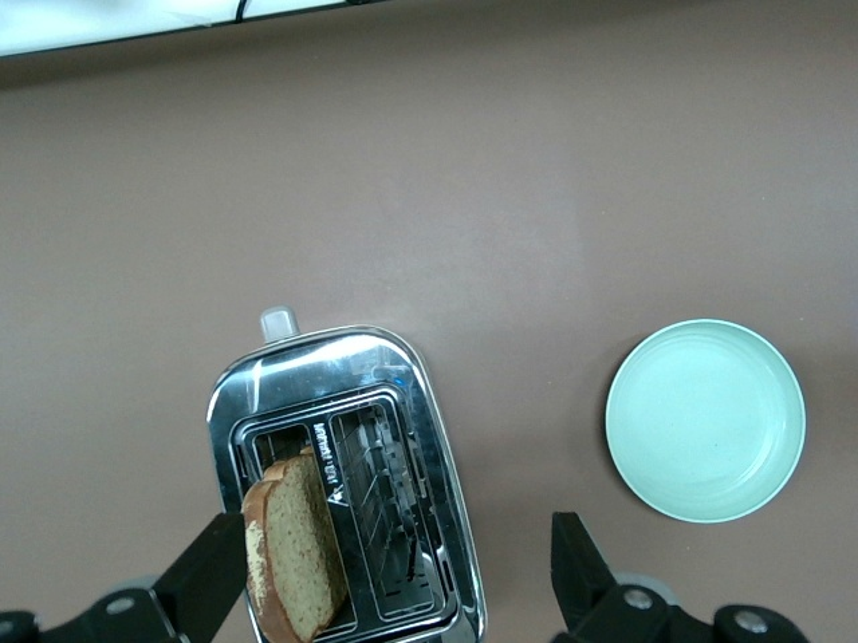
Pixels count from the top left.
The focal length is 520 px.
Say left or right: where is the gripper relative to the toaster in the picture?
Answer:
right
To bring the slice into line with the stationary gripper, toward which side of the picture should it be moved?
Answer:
right
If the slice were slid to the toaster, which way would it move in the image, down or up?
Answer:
up
